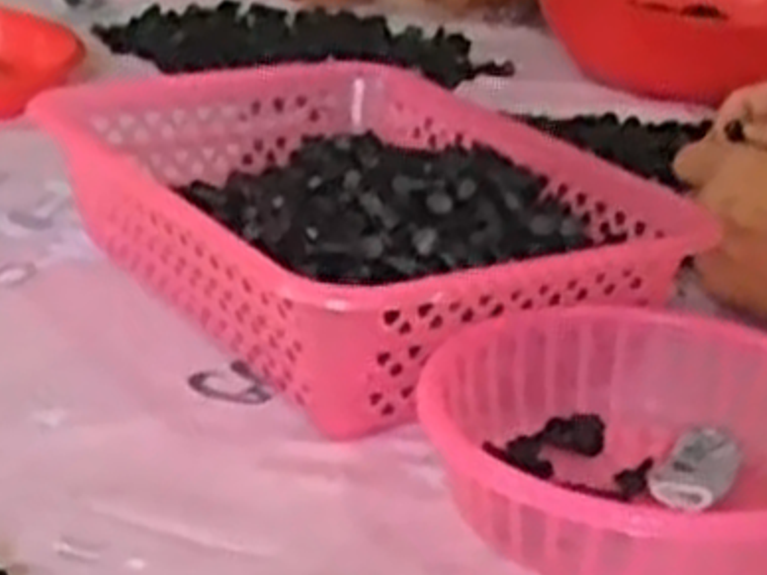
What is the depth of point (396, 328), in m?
0.701
